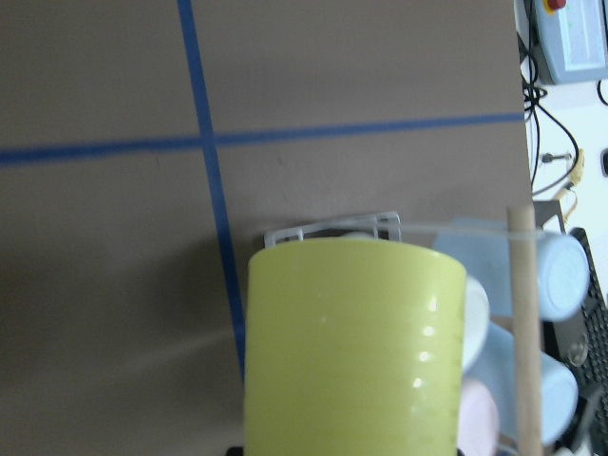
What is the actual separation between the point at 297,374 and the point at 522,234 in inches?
7.36

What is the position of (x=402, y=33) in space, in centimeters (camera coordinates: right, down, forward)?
(9.2, -18.3, 41.6)

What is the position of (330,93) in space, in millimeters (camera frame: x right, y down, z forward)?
(21, -113, 373)

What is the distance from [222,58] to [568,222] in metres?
0.70

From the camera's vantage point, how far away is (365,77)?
0.39 metres

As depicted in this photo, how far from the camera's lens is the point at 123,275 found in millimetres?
289

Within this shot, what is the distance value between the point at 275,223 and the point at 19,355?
18.8 centimetres

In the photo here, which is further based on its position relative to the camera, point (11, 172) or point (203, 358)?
point (203, 358)

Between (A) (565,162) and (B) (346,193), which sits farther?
(A) (565,162)

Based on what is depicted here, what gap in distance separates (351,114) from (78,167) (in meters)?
0.22

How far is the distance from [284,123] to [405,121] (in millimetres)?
134

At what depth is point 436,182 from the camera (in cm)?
44.6

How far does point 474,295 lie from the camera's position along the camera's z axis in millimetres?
230

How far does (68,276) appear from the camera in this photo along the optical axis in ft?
0.89

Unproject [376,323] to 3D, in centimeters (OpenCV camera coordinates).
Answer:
(1.3, 1.8, 8.3)

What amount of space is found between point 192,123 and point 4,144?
11.3 cm

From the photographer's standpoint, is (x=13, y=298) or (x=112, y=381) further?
(x=112, y=381)

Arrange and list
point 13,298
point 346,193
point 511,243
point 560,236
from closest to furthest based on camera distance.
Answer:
point 511,243, point 13,298, point 560,236, point 346,193

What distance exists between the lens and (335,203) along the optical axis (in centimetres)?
37.9

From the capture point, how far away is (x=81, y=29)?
0.892 feet

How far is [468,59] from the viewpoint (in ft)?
1.54

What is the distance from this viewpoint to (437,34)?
44.2 centimetres

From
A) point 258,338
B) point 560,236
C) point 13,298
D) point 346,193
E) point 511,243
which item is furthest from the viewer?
point 346,193
